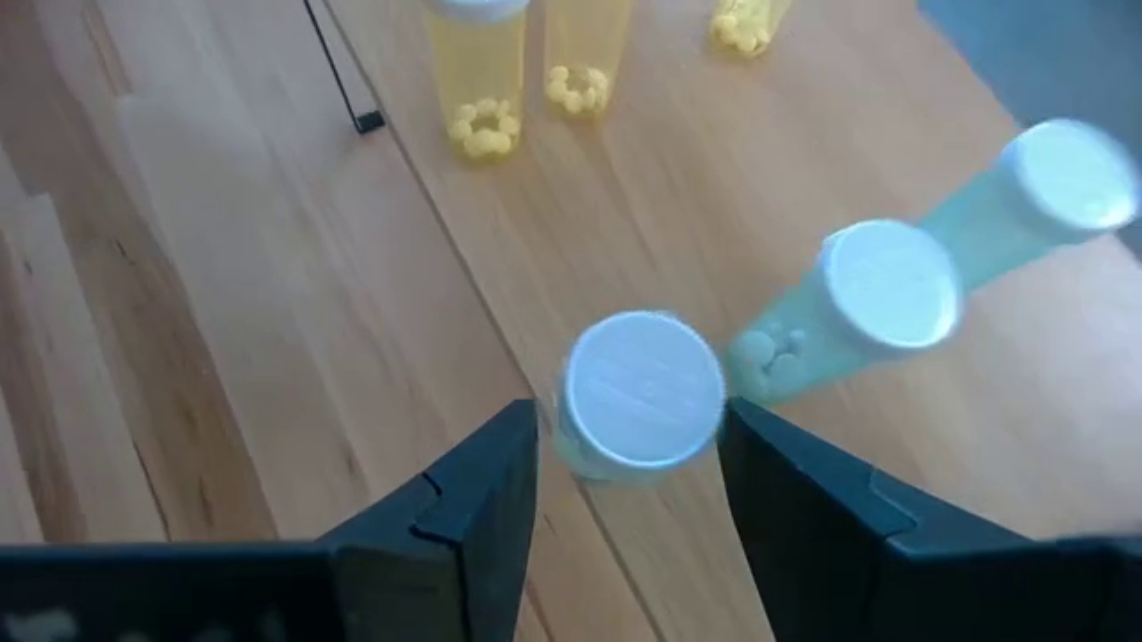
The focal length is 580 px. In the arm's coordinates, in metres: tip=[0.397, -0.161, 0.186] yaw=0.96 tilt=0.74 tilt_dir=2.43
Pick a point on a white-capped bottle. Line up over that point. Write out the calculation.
White-capped bottle: at (639, 398)
Going straight down, the gripper lands at: (638, 419)
Offset right in the picture ≈ -0.003 m
Offset up in the picture ≈ -0.001 m
Picture right, in the arm's axes = (cos(yaw), sin(yaw)) = (cos(0.96), sin(0.96)) = (0.574, 0.819)
Picture up, in the arm's axes = (-sin(yaw), cos(yaw)) = (-0.819, 0.574)
Move = offset right · picture right + offset up · picture up = -0.003 · (0.574, 0.819) + (-0.001) · (-0.819, 0.574) = (-0.001, -0.003) m
New position = tip + move = (0.397, -0.161) + (-0.001, -0.003) = (0.396, -0.164) m
Distance to move = √((-0.001)² + (-0.003)²) = 0.003 m
Lined up to begin with (within 0.02 m)? 0.003 < 0.02, so yes
